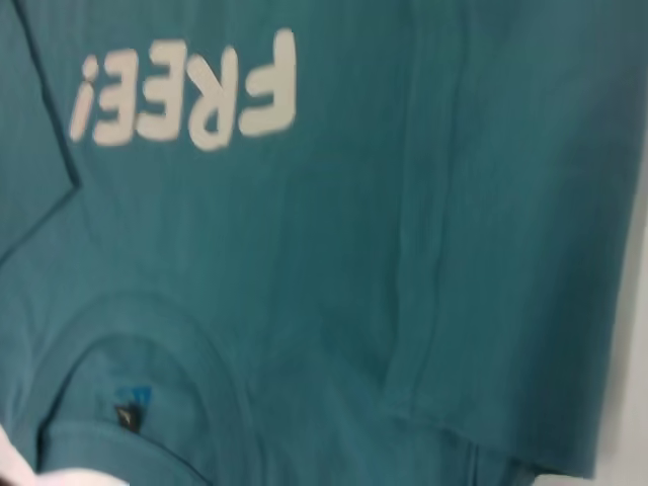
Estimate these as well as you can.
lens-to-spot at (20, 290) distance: 413 mm
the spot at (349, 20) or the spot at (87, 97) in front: the spot at (349, 20)
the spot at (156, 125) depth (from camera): 350 mm
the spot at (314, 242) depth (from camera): 291 mm
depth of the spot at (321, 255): 289 mm
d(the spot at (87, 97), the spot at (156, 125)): 67 mm
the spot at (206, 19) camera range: 331 mm
